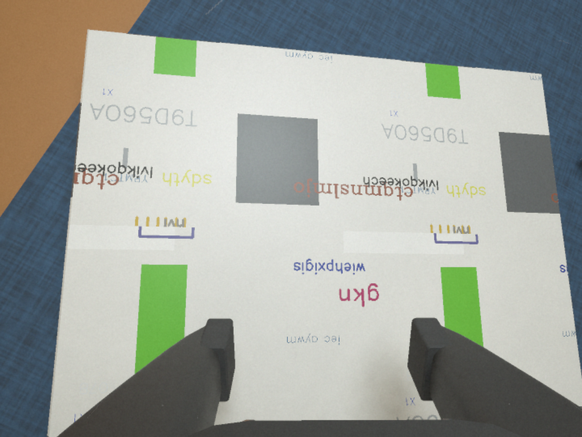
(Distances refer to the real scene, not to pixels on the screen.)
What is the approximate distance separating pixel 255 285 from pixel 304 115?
0.072m

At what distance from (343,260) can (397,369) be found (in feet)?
0.150

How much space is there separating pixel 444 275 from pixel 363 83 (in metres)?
0.087

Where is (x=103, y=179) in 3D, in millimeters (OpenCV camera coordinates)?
(-69, -14, 153)

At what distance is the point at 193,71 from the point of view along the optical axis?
16.7 centimetres

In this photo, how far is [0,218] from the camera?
0.166m

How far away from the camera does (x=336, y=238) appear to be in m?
0.164

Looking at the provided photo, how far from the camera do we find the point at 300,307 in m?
0.156

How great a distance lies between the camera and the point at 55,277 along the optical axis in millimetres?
165

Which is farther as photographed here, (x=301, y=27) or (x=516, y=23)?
(x=516, y=23)

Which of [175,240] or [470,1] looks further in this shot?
[470,1]

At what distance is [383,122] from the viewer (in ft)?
0.582

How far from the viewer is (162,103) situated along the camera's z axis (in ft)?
0.532

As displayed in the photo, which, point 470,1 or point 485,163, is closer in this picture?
point 485,163

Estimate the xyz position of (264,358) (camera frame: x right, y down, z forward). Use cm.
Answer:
(-1.0, 5.0, 15.1)

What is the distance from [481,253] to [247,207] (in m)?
0.099

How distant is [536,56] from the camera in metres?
0.227
